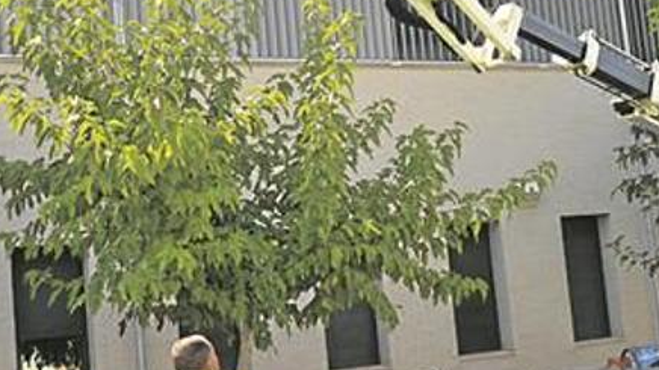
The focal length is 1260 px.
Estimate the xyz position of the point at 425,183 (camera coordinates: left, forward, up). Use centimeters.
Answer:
(-80, 1046, 1)

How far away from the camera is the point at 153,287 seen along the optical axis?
915 centimetres

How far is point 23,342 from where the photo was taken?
1389 cm

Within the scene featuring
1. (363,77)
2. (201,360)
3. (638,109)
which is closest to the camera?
(201,360)

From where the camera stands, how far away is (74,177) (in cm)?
970

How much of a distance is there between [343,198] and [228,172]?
3.09 feet

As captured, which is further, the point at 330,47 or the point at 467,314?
the point at 467,314

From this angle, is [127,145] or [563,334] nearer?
[127,145]

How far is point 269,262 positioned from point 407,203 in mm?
1295

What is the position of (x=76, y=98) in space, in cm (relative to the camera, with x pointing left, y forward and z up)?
(190, 973, 65)

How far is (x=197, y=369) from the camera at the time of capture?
6232mm

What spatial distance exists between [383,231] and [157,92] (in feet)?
6.75

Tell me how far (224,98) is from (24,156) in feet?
13.7

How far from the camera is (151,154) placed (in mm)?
9290

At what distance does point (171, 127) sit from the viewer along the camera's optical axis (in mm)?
9380

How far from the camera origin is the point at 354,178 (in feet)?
49.3

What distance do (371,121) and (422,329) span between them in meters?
5.28

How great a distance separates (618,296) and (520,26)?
27.0 ft

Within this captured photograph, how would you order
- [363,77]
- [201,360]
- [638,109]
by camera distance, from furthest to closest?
[363,77], [638,109], [201,360]

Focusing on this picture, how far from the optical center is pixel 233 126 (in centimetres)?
1023

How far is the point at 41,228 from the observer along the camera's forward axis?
10226 mm

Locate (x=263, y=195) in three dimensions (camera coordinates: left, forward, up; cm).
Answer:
(54, 1046, -9)

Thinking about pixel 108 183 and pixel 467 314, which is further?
pixel 467 314
